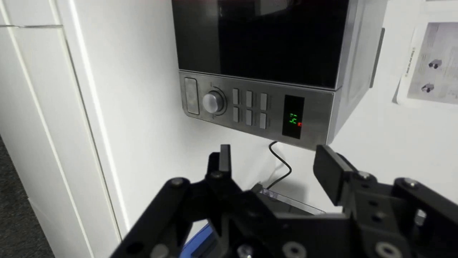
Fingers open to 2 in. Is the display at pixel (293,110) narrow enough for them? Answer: Yep
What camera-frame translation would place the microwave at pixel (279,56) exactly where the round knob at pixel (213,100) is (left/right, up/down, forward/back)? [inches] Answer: 3.0 in to the left / 1.6 in down / 2.8 in forward
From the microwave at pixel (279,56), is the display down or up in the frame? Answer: Down
